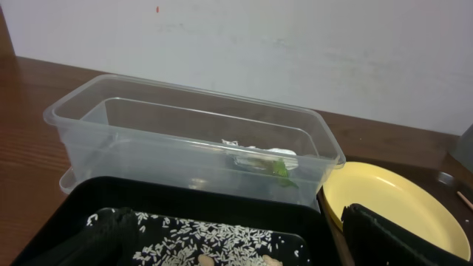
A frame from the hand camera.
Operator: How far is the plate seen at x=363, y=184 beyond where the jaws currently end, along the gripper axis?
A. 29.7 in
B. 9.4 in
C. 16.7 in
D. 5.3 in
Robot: B
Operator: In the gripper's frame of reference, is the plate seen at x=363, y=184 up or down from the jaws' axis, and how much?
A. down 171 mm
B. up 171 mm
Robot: A
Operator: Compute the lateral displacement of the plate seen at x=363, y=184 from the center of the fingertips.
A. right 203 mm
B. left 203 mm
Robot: A
